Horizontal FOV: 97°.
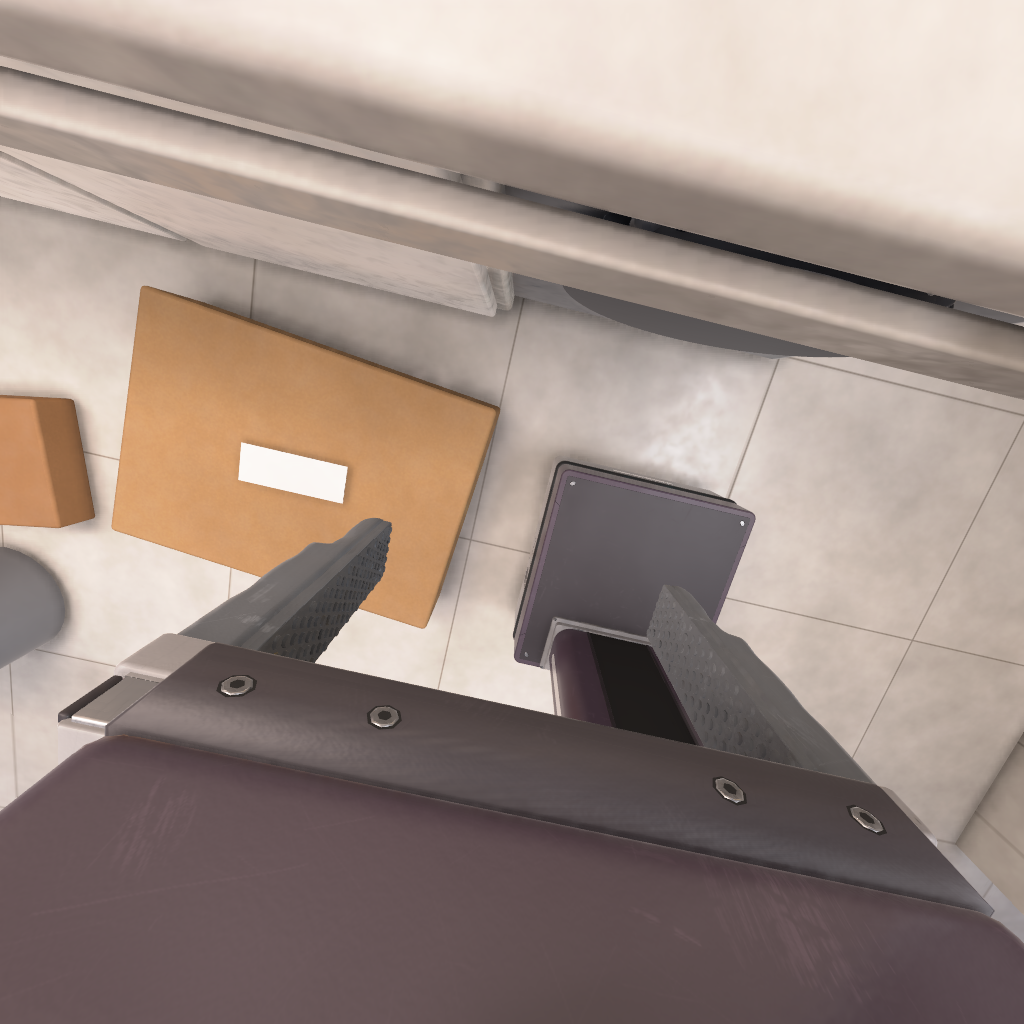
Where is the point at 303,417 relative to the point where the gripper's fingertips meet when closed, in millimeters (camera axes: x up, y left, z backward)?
(219, 425, -728)

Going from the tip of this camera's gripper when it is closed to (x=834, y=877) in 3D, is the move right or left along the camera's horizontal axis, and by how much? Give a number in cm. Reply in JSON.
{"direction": "right", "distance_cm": 3.5}

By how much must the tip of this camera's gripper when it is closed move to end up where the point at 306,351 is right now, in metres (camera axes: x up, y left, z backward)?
(0.341, 0.405, -0.697)

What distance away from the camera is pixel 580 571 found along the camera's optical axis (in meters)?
0.914

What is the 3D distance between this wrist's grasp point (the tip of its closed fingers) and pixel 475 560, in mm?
998

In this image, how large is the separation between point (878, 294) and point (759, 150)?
9.5 cm

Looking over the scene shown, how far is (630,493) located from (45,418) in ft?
4.294

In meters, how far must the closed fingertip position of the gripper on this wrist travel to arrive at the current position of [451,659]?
1.140

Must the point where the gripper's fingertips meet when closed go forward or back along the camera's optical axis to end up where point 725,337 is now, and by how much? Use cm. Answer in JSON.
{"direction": "forward", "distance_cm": 51.3}

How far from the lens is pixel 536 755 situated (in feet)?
0.206

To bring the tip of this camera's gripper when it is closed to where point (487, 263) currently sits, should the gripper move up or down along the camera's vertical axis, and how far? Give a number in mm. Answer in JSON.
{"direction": "up", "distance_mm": 148}

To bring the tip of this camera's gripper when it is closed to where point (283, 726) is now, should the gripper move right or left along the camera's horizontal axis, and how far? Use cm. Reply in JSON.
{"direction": "left", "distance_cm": 3.3}

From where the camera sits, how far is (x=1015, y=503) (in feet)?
3.616

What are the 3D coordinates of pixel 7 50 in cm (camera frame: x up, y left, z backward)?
(15.8, 17.3, -15.5)

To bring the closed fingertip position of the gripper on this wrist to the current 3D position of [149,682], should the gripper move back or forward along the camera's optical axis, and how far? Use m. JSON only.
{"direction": "back", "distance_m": 0.111}

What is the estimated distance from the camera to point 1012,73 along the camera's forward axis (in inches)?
4.81

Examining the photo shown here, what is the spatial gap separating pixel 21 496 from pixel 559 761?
1518 mm

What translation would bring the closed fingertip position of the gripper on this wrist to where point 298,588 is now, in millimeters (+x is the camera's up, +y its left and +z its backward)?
(9, 57, 72)

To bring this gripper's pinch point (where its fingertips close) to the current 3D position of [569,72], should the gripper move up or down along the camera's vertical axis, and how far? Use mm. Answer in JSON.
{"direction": "up", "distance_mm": 149}

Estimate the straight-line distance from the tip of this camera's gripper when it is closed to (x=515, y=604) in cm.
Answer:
103.9
